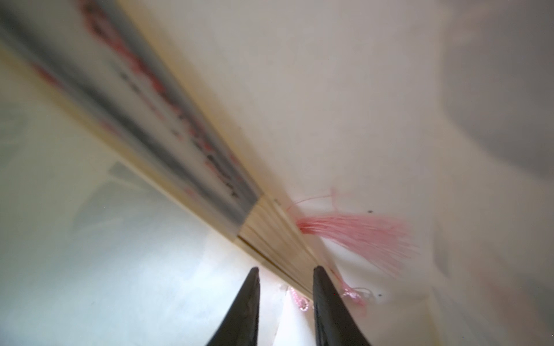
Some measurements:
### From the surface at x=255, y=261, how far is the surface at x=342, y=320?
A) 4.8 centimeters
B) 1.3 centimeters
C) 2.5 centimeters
A)

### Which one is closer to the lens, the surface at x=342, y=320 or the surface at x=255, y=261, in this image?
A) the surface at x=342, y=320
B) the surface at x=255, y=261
A)

